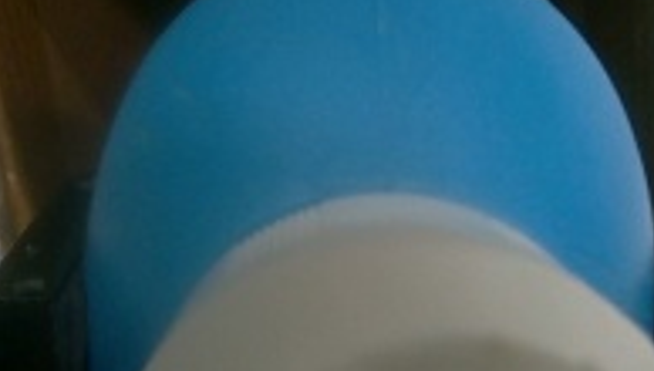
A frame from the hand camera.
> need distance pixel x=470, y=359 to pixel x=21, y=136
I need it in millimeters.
80 mm
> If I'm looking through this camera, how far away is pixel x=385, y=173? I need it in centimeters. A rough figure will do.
7 cm
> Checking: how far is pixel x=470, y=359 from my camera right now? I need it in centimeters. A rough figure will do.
5 cm
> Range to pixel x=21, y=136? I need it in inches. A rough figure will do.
4 in
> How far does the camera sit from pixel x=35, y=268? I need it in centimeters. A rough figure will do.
7 cm
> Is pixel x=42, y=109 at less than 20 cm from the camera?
yes
